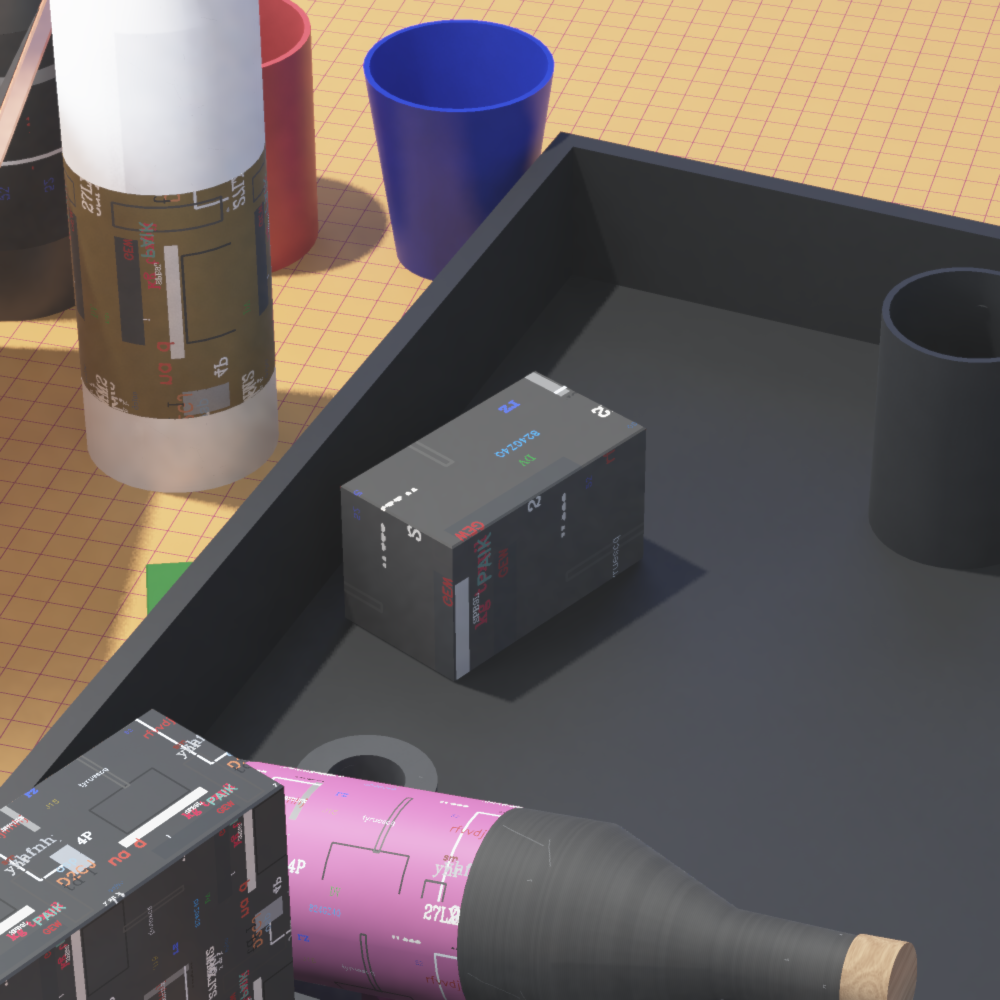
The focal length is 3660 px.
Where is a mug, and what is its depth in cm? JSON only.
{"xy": [939, 420], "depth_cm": 154.8}
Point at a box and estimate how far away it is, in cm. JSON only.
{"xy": [493, 524], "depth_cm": 150.1}
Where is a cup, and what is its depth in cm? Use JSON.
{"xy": [453, 147], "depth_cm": 172.9}
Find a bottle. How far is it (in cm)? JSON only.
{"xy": [534, 909], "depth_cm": 126.6}
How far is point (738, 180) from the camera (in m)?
1.72
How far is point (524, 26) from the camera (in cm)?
200.2
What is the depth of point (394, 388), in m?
1.60
